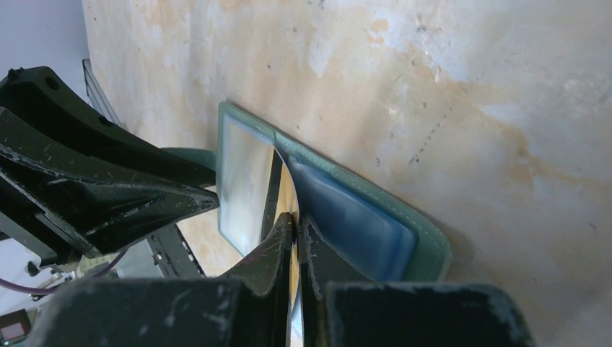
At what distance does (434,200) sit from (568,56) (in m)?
0.05

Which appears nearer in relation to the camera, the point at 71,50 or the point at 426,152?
the point at 426,152

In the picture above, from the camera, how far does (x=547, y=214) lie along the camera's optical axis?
0.08m

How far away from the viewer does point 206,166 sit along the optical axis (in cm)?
22.3

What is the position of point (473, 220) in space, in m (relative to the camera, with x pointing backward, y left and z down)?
(-0.097, -0.052, 0.014)

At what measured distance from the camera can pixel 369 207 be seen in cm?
12.3

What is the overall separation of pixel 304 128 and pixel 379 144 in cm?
4.3

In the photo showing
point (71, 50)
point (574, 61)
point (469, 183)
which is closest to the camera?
point (574, 61)

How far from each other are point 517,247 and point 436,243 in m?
0.02

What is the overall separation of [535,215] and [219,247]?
0.758 feet

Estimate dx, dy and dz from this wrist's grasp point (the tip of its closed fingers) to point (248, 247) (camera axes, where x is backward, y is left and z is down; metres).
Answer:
(-0.060, 0.035, 0.028)

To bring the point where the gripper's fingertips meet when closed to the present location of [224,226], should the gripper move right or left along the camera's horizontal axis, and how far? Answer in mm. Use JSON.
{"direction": "left", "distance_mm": 56}

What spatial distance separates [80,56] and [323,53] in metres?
0.64

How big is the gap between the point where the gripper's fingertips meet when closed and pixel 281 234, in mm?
38

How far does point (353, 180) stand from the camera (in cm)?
12.9

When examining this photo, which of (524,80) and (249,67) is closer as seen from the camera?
(524,80)

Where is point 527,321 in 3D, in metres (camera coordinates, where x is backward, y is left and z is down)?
(-0.091, -0.065, 0.043)

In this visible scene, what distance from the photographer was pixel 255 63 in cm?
16.8

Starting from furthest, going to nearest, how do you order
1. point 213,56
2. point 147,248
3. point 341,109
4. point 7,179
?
point 147,248
point 213,56
point 7,179
point 341,109

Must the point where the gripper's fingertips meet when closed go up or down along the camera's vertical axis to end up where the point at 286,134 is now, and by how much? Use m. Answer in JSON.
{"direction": "up", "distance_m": 0.041}

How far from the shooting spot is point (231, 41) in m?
0.18

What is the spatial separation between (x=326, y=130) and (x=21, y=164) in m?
0.14

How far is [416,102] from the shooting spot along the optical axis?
0.336 ft

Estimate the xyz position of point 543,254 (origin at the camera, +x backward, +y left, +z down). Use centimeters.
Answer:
(-8.4, -6.5, 2.2)

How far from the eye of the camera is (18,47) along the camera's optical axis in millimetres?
516

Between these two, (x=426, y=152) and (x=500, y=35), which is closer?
(x=500, y=35)

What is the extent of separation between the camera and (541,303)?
8.7 centimetres
